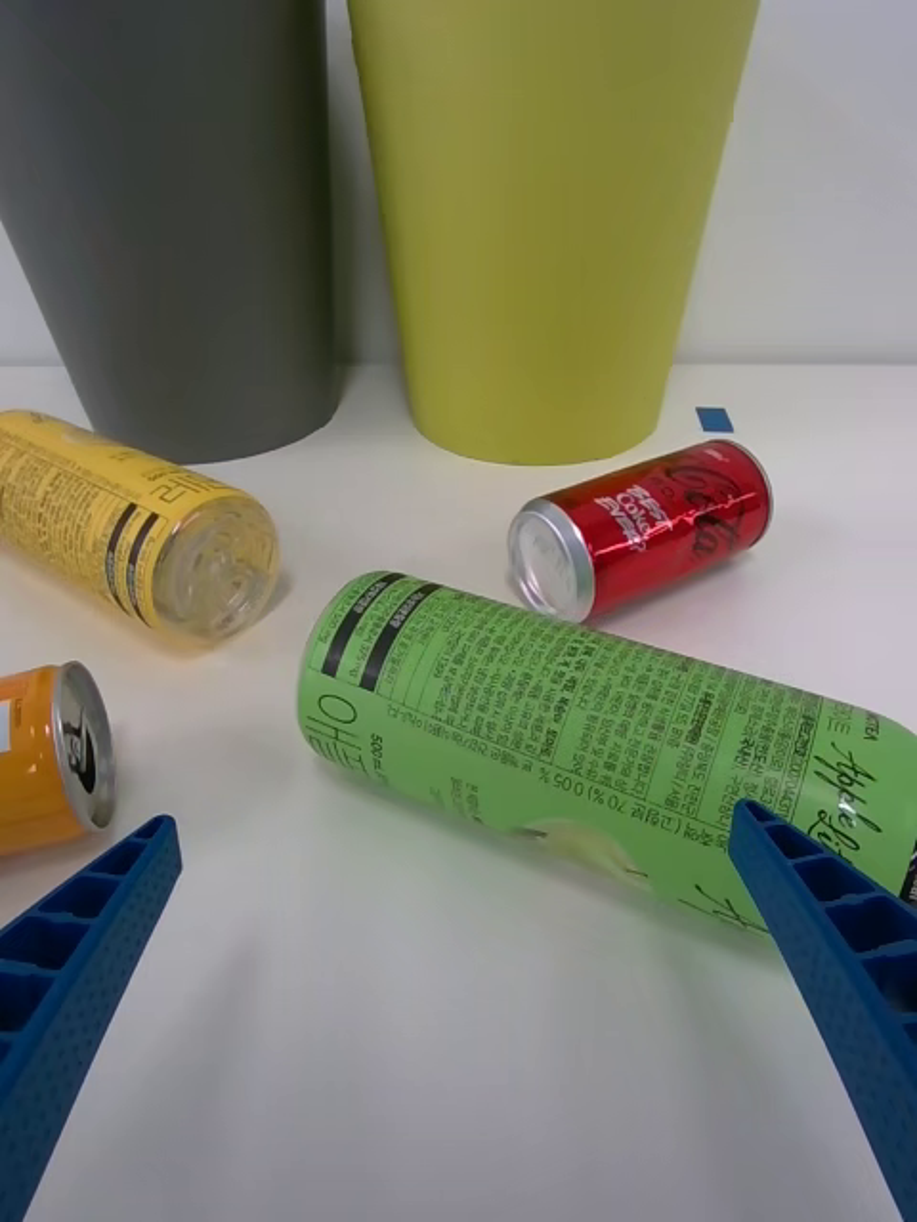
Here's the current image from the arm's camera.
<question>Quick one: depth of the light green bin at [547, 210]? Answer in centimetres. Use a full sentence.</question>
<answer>Looking through the camera, the light green bin at [547, 210] is about 33.2 cm away.</answer>
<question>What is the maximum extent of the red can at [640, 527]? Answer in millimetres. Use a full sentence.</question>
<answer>Along its longest axis, the red can at [640, 527] measures 116 mm.</answer>
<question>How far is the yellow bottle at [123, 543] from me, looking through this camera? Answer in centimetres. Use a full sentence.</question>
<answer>Looking through the camera, the yellow bottle at [123, 543] is about 27.0 cm away.</answer>
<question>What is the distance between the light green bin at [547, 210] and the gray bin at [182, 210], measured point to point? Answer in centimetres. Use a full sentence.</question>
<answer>The actual distance between the light green bin at [547, 210] and the gray bin at [182, 210] is close to 17.1 cm.</answer>
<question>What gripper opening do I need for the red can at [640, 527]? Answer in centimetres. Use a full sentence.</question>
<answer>The breadth of the red can at [640, 527] is about 5.1 cm.</answer>
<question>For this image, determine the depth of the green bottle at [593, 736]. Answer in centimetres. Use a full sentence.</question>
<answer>The estimated depth of the green bottle at [593, 736] from the camera is 18.3 cm.</answer>
